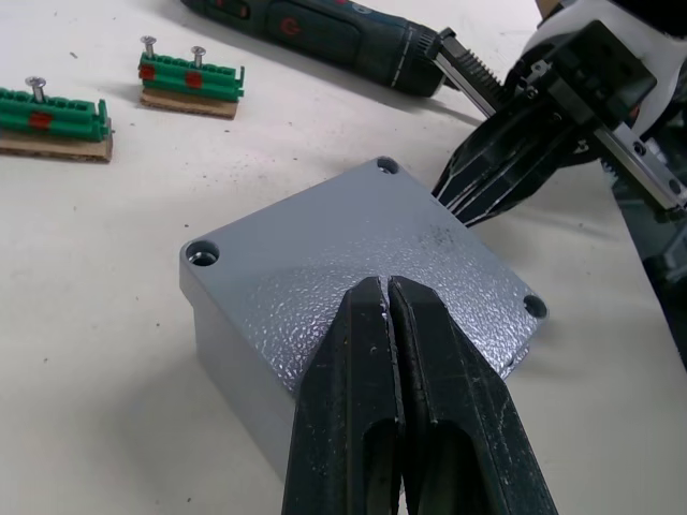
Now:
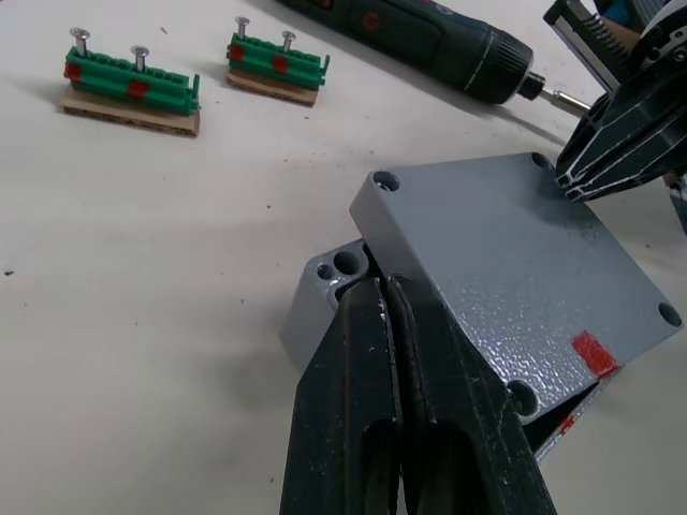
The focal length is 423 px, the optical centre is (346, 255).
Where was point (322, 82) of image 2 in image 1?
[240, 93]
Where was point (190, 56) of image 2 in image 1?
[103, 79]
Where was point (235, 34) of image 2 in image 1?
[144, 54]
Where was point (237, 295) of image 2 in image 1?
[153, 319]
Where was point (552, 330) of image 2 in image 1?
hidden
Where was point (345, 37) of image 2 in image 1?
[267, 44]
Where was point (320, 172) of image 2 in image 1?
[240, 185]
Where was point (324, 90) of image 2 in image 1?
[245, 101]
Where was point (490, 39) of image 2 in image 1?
[408, 34]
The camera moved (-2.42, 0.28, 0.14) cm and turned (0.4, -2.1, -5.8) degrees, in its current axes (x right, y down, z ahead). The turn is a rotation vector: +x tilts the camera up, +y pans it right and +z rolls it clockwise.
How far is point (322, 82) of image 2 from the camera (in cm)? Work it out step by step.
Same point in image 1: (240, 93)
Lens distortion: small
Without the rotation = (240, 93) rotated by (-0.4, 2.1, 5.8) degrees = (273, 89)
Disparity in x = 273 − 322 = -49 px
Pixels from centre = 273 − 346 = -73 px
Depth = (focal length × move right − pixels from centre × move ahead) ÷ disparity = (423 × (-2.42) − (-73) × 0.14) ÷ (-49) = (-1023.66 − (-10.22)) ÷ (-49) = -1013.44 ÷ (-49) = 20.7 cm
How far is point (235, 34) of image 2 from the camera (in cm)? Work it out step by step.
Same point in image 1: (144, 54)
Lens distortion: small
Without the rotation = (144, 54) rotated by (-0.4, 2.1, 5.8) degrees = (184, 42)
Disparity in x = 184 − 235 = -51 px
Pixels from centre = 184 − 346 = -162 px
Depth = (focal length × move right − pixels from centre × move ahead) ÷ disparity = (423 × (-2.42) − (-162) × 0.14) ÷ (-51) = (-1023.66 − (-22.68)) ÷ (-51) = -1000.98 ÷ (-51) = 19.6 cm
